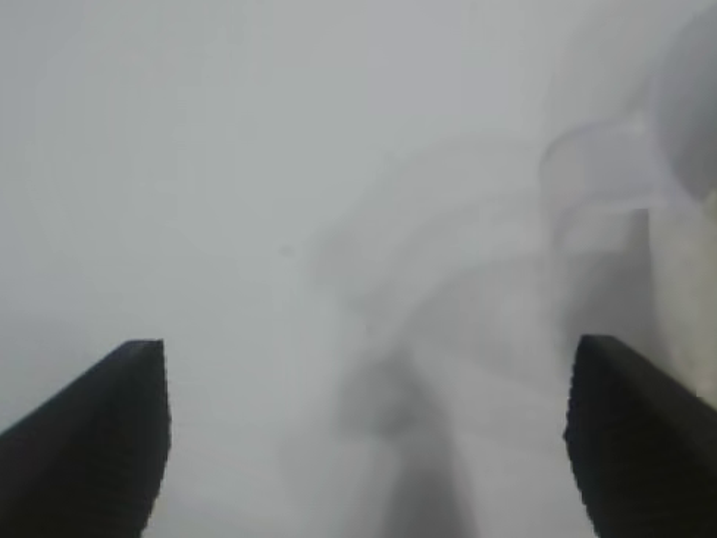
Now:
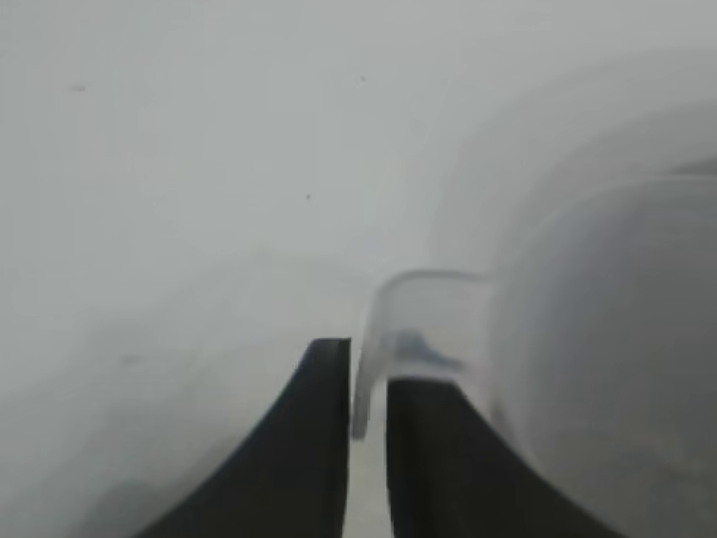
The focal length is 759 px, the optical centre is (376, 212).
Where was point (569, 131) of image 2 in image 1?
[680, 16]
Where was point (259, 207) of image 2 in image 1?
[381, 134]
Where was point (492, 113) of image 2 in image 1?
[599, 12]
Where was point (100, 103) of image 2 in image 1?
[245, 65]
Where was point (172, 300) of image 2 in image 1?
[314, 221]
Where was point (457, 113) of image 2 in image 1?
[563, 19]
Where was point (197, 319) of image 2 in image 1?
[335, 234]
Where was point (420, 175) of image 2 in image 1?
[528, 83]
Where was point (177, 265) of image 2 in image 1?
[316, 191]
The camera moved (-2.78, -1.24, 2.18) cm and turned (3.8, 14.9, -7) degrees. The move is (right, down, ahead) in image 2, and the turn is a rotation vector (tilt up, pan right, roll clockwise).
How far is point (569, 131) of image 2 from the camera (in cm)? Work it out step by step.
In image 1: (680, 16)
Lens distortion: small
With the camera's turn undone = (680, 16) rotated by (-3.8, -14.9, 7) degrees = (483, 104)
Parallax in x = 483 - 569 = -86 px
Pixels from centre = 483 - 376 = 107 px
Depth = (focal length * move right - pixels from centre * move ahead) / parallax = (759 * (-2.78) - 107 * 2.18) / (-86) = (-2110.02 - 233.26) / (-86) = -2343.28 / (-86) = 27.2 cm
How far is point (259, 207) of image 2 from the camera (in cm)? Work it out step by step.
In image 1: (381, 134)
Lens distortion: small
With the camera's turn undone = (381, 134) rotated by (-3.8, -14.9, 7) degrees = (187, 172)
Parallax in x = 187 - 259 = -72 px
Pixels from centre = 187 - 376 = -189 px
Depth = (focal length * move right - pixels from centre * move ahead) / parallax = (759 * (-2.78) - (-189) * 2.18) / (-72) = (-2110.02 - (-412.02)) / (-72) = -1698 / (-72) = 23.6 cm
